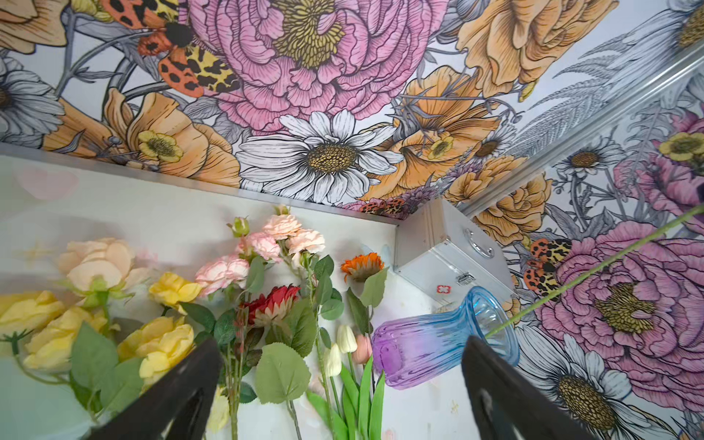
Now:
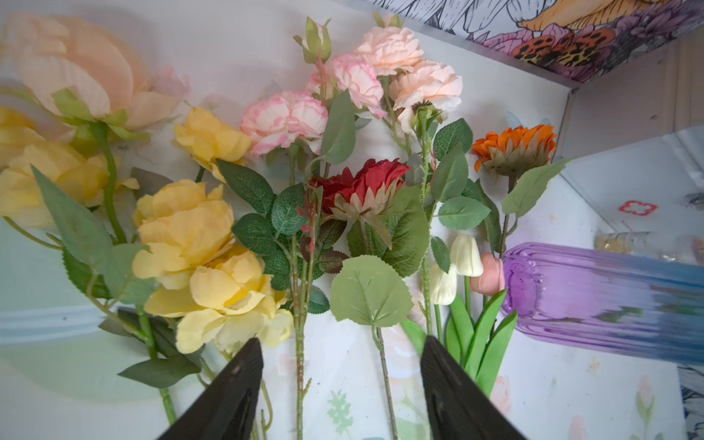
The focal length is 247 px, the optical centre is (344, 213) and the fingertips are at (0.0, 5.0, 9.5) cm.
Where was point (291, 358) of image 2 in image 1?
out of view
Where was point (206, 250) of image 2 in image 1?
[180, 354]
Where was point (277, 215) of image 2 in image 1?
[217, 331]
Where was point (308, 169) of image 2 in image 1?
[237, 298]
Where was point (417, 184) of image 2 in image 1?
[307, 296]
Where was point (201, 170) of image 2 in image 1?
[164, 311]
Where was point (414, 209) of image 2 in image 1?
[306, 312]
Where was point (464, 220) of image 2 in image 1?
[334, 313]
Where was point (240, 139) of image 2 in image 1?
[196, 288]
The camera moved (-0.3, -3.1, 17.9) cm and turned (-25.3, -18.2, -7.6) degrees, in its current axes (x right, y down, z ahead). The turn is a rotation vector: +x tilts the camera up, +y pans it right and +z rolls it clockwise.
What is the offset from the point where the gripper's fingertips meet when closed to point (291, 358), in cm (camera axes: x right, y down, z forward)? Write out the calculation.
Match in image 1: out of view, so can't triangulate
Depth by eye ≈ 21.3 cm
Right of the camera ≈ -4.6 cm
Down from the camera ≈ 11.8 cm
From the fingertips = (right, down, depth) - fingertips = (-4.6, 11.8, 21.3) - (0.0, 5.0, 9.5) = (-4.6, 6.8, 11.8) cm
Between the fingers? no
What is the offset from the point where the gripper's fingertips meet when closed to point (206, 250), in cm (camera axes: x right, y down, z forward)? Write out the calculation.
Match in image 1: (180, 354)
Lens distortion: small
Without the rotation = (180, 354) rotated by (25.3, 18.2, 7.6) degrees = (281, 210)
Disparity in x = 281 - 206 = 75 px
Pixels from centre = 281 - 344 = -63 px
Depth = (focal length × move right - pixels from centre × move ahead) / disparity = (247 × (-0.3) - (-63) × 17.9) / 75 = (-74.1 - (-1127.7)) / 75 = 1053.6 / 75 = 14.0 cm
Right of the camera = (x - centre x) × depth / focal length = (206 - 344) × 14.0 / 247 = -7.8 cm
Down from the camera = (y - centre y) × depth / focal length = (250 - 213) × 14.0 / 247 = 2.1 cm
From the fingertips = (right, down, depth) - fingertips = (-7.8, 2.1, 14.0) - (0.0, 5.0, 9.5) = (-7.8, -2.9, 4.5) cm
Between the fingers? no
